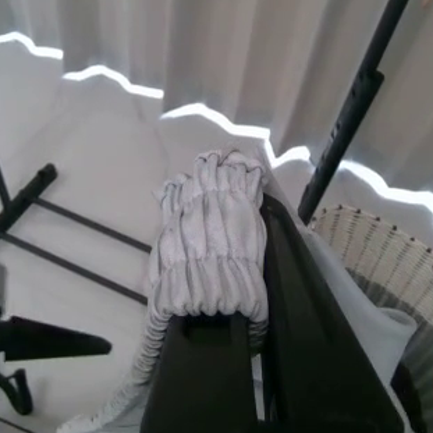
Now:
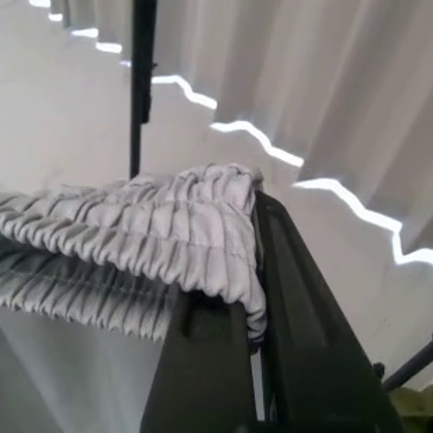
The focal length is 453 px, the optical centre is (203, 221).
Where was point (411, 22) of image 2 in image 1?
out of view
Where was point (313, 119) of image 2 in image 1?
[162, 46]
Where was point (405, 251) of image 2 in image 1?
[277, 153]
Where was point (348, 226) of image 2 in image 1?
[221, 143]
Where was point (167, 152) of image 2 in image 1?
[24, 114]
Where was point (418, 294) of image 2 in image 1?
[296, 189]
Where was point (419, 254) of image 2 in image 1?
[290, 153]
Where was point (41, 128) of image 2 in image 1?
out of view
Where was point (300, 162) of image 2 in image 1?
[160, 93]
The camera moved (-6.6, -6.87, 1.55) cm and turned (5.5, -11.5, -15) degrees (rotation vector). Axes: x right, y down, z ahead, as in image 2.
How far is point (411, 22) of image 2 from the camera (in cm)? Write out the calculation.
Match in image 1: out of view, so can't triangulate
Depth ≈ 113.1 cm
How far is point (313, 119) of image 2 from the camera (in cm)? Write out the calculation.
Match in image 1: (162, 46)
Lens distortion: small
With the camera's turn undone = (162, 46) rotated by (-5.5, 11.5, 15) degrees = (292, 100)
Parallax in x = 292 − 313 = -21 px
Pixels from centre = 292 − 203 = 89 px
Depth = (focal length × move right − pixels from centre × move ahead) / parallax = (453 × (-6.6) − 89 × 1.55) / (-21) = (-2989.8 − 137.95) / (-21) = -3127.75 / (-21) = 148.9 cm
